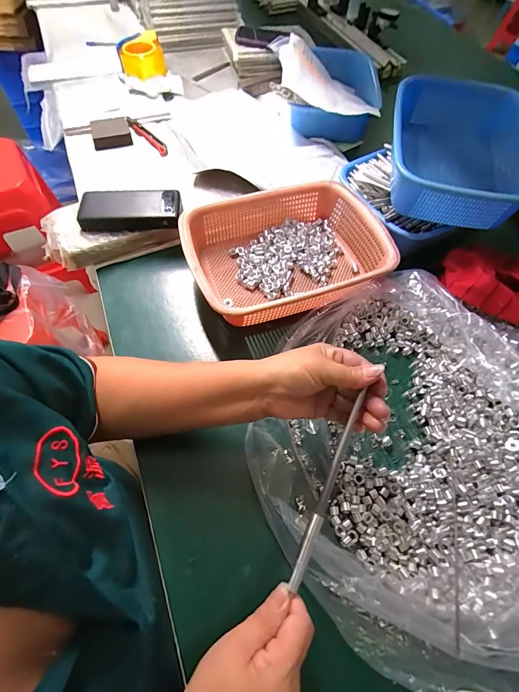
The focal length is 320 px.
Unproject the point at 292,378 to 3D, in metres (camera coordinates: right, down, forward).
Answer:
(0.031, 0.030, 0.305)

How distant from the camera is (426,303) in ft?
1.579

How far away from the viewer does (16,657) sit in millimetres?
157

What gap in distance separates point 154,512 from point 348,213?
52.4 centimetres

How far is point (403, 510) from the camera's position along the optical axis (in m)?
0.364

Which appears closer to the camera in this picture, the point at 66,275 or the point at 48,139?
the point at 48,139

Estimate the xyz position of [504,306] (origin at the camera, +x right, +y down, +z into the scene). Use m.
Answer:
(0.328, -0.053, 0.431)

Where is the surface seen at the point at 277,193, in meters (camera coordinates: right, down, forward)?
(0.029, -0.249, 0.526)

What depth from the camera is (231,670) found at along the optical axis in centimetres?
23.9

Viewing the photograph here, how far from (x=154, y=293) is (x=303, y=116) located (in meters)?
0.499

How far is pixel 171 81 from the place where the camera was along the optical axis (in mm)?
799

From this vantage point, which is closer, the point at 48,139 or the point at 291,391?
the point at 291,391

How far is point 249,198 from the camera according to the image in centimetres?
51.5

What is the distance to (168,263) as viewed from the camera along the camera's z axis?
1.797ft

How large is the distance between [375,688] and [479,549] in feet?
0.578

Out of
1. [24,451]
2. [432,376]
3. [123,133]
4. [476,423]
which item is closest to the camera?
[24,451]

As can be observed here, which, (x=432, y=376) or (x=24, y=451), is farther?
(x=432, y=376)

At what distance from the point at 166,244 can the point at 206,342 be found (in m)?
0.198

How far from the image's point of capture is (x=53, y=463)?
0.213m

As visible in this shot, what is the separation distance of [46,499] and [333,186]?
21.95 inches

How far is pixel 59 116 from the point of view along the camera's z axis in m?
0.700

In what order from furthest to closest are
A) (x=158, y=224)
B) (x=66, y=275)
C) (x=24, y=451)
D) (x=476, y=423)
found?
1. (x=66, y=275)
2. (x=158, y=224)
3. (x=476, y=423)
4. (x=24, y=451)

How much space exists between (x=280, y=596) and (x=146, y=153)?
0.777m
